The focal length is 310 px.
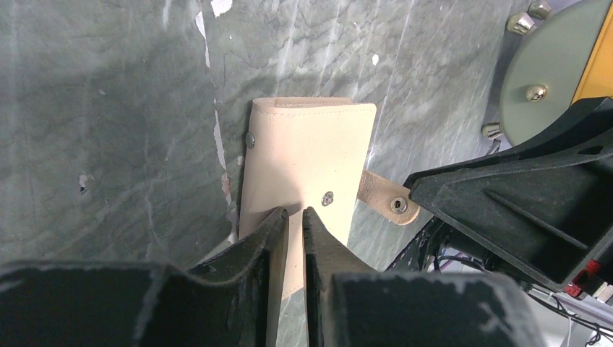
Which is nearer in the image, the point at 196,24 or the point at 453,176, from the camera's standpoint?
the point at 196,24

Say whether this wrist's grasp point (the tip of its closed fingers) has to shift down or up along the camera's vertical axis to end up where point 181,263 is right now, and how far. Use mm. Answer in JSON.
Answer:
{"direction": "down", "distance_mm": 19}

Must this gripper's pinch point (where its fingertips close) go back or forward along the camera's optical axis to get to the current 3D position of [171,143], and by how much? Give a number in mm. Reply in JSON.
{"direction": "back", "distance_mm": 39}

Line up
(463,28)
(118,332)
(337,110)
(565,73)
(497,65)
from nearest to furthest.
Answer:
(118,332) → (337,110) → (463,28) → (565,73) → (497,65)

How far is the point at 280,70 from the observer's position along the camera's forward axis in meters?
0.138

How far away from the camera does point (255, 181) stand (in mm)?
133

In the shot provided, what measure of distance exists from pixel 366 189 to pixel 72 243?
0.143 m

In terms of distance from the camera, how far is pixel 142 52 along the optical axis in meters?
0.094

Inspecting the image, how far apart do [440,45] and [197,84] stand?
22.9 centimetres

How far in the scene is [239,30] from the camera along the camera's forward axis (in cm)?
11.7

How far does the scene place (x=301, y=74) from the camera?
0.487ft

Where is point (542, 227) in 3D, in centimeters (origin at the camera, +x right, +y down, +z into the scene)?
(11.4, 2.5, 14.9)

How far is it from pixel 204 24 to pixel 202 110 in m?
0.029

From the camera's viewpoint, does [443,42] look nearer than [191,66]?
No

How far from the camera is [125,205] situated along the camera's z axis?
105 mm

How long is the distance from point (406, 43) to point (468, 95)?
0.200m

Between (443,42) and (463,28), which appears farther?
(463,28)

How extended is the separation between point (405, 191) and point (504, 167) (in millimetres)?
49

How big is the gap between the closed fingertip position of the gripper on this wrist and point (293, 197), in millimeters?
7

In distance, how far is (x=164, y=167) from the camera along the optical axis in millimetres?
111

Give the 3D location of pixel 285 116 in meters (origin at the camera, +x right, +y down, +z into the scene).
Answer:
(-0.008, -0.024, 0.124)

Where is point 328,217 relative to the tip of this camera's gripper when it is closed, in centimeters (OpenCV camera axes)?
(1.9, 0.6, 2.6)

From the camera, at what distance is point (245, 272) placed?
72mm

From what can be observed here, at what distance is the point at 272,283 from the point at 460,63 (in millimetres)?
310

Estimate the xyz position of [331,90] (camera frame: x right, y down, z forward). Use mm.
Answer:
(14, -46, 170)

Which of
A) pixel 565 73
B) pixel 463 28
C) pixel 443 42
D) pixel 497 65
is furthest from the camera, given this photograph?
pixel 497 65

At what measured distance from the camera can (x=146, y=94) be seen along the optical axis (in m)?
0.099
